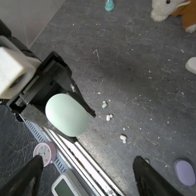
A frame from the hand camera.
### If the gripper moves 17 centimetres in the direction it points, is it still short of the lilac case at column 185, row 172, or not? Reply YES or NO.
NO

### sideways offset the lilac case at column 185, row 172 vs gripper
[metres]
0.276 metres to the right

